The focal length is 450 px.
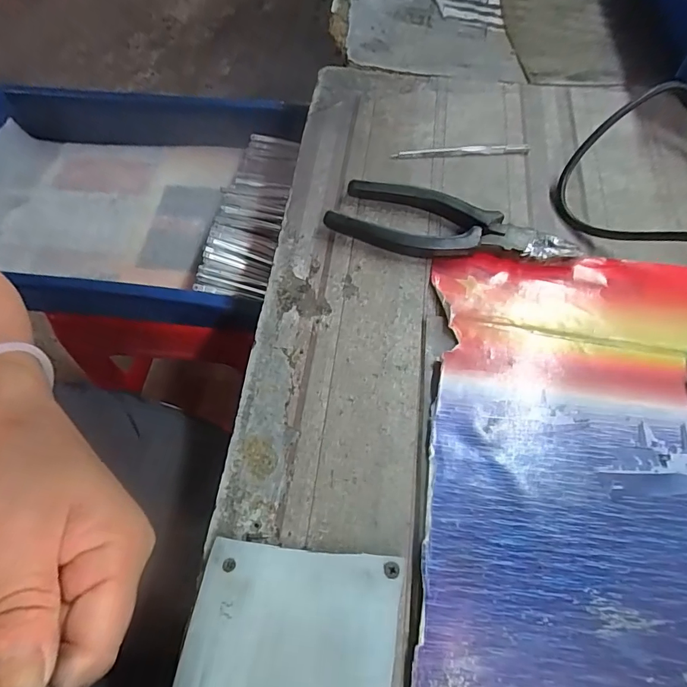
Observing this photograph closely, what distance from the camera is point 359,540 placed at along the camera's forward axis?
22.8cm

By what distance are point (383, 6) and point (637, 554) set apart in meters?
0.507

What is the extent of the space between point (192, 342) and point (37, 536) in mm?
352

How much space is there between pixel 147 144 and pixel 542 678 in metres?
0.649

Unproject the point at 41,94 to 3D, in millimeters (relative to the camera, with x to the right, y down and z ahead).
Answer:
(-358, -296, 531)

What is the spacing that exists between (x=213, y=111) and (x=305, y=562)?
505mm

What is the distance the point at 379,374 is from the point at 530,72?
320 mm

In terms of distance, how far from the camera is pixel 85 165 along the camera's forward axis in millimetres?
566

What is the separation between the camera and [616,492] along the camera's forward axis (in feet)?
0.782

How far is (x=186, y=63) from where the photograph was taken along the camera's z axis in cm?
135.1

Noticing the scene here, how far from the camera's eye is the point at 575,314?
287 mm

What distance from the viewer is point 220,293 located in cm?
41.3

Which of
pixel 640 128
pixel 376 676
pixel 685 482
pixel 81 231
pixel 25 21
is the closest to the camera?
pixel 376 676

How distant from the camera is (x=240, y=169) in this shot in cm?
52.1

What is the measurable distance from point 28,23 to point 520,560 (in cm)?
202.7

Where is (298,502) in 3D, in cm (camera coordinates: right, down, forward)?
(-2.4, 8.4, 23.6)

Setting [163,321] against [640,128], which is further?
[163,321]

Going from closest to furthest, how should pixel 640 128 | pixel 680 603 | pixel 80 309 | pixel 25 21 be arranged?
pixel 680 603 < pixel 640 128 < pixel 80 309 < pixel 25 21

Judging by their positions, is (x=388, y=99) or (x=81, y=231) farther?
(x=81, y=231)

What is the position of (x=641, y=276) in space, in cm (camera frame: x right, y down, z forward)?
(20.1, -4.5, 30.1)

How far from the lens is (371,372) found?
27.0cm

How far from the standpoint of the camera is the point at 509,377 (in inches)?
10.48

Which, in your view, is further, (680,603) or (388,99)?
(388,99)
